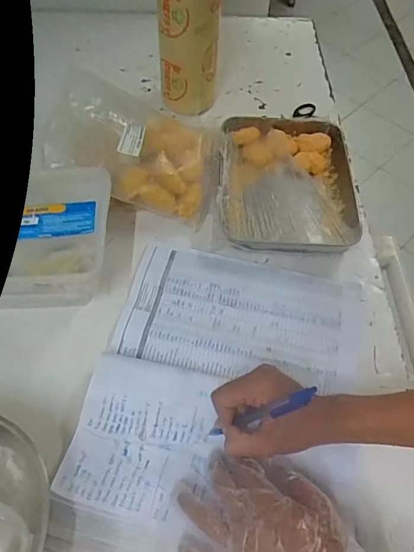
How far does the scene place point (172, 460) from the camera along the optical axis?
0.47 m

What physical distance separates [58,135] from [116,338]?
29.5 centimetres

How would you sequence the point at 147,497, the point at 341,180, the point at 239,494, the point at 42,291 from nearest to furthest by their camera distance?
1. the point at 239,494
2. the point at 147,497
3. the point at 42,291
4. the point at 341,180

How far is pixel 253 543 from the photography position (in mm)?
367

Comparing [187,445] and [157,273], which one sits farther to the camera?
[157,273]

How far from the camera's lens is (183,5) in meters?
0.64

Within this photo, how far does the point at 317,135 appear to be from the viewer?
0.73 meters

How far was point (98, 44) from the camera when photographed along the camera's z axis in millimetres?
918

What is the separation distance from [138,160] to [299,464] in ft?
1.46

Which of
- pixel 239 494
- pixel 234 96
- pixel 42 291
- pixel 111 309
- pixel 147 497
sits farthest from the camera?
pixel 234 96

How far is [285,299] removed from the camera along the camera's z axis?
581 mm

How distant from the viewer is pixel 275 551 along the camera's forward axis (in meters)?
0.36

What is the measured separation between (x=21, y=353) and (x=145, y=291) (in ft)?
0.58

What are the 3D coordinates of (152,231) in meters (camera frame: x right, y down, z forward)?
(-0.078, -0.064, 0.639)

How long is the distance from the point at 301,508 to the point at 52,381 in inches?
13.13

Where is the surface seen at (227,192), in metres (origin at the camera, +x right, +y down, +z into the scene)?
(0.030, -0.119, 0.636)

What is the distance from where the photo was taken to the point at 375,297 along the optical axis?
23.93 inches

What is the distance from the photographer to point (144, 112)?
2.225 feet

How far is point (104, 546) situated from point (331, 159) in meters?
0.61

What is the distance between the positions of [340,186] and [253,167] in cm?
13.9

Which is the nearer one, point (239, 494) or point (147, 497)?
point (239, 494)

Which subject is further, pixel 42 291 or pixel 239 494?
pixel 42 291

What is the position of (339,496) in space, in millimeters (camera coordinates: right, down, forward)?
(137, 229, 462)
